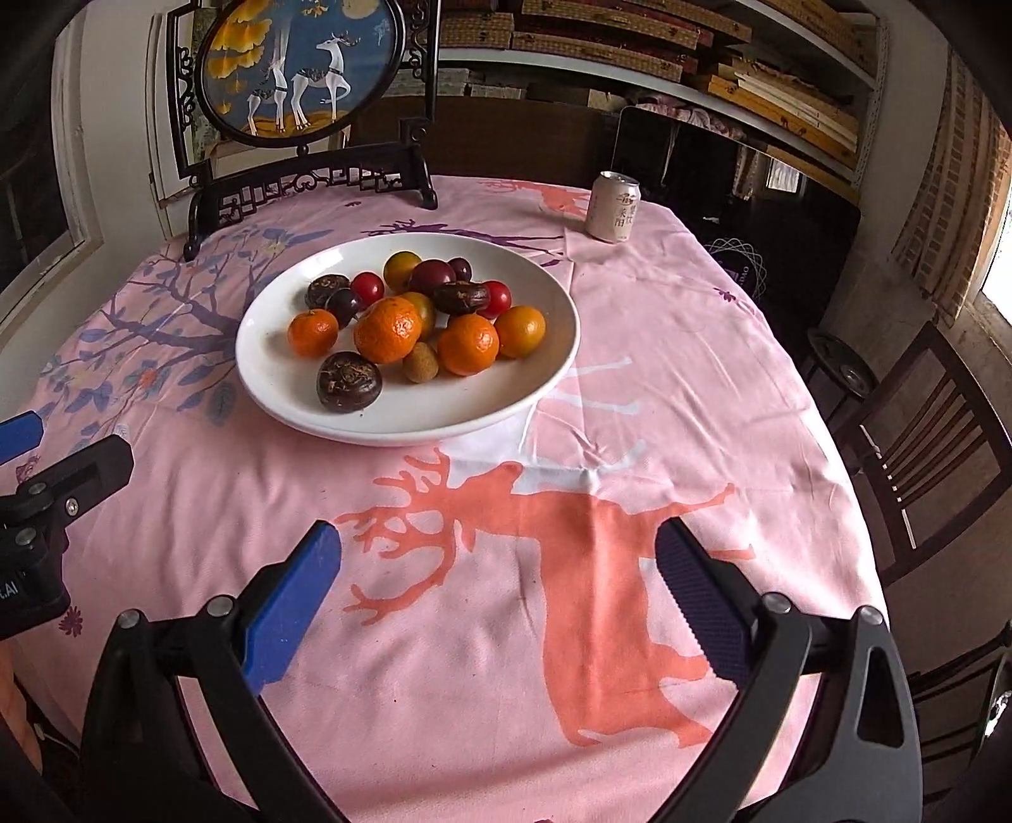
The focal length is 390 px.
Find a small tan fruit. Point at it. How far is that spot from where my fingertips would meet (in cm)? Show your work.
Where the fingertips would meet: pixel (503, 521), depth ≈ 12.9 cm
Small tan fruit: pixel (420, 363), depth ≈ 24.2 cm
Forward = object depth - fingertip depth = 24.2 - 12.9 = 11.3 cm
Right of the fingertips ≈ -5.2 cm
Down from the fingertips ≈ -6.8 cm
Distance = √(forward² + right² + down²) = √(11.3² + (-5.2)² + (-6.8)²) = 14.2 cm
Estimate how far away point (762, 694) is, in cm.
3.5
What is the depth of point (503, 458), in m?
0.227
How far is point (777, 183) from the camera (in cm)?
171.9
